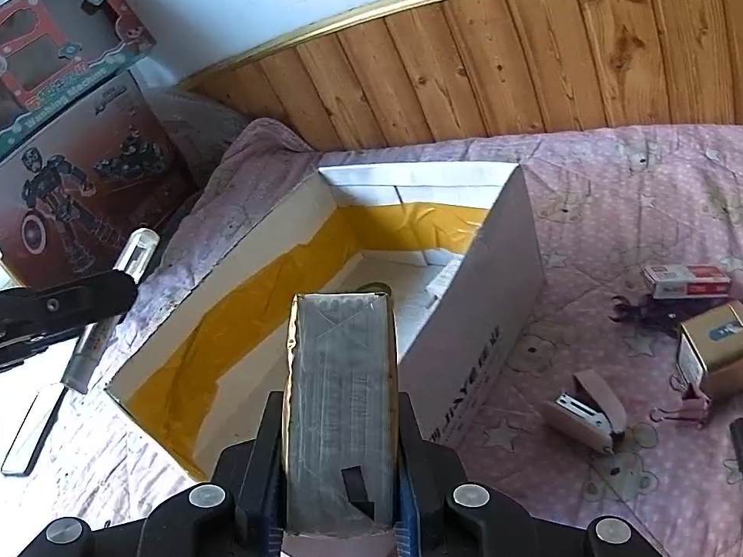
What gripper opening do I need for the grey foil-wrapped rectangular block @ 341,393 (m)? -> 0.023 m.
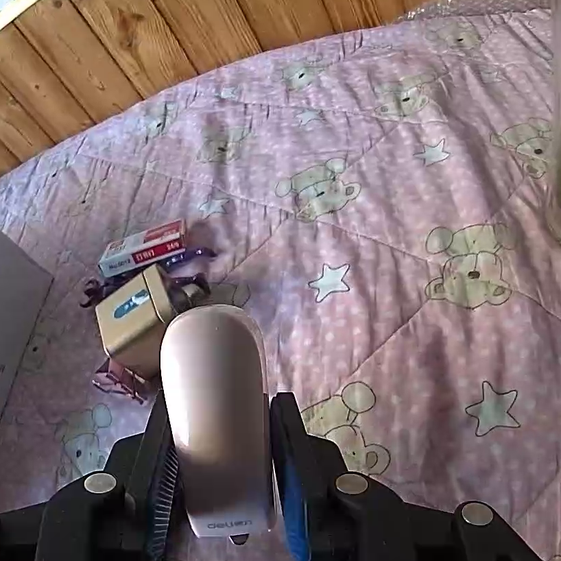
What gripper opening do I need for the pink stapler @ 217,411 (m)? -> 0.023 m.
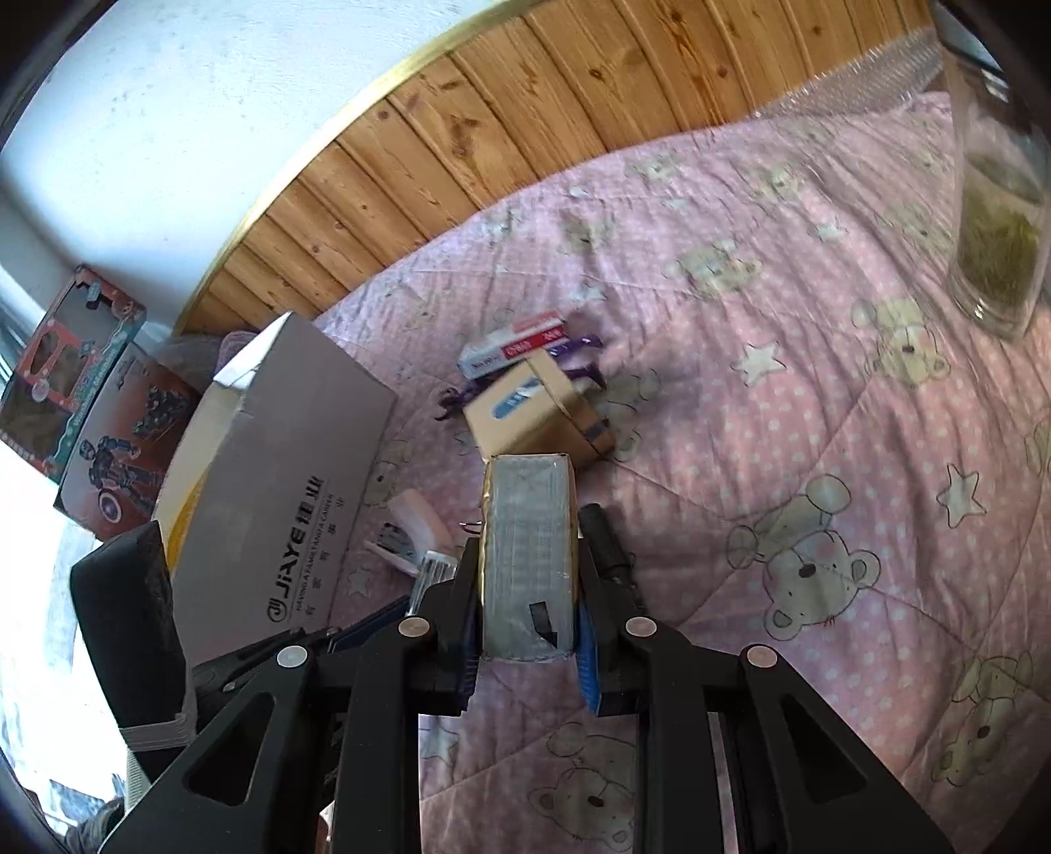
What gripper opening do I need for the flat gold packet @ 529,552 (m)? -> 0.023 m.
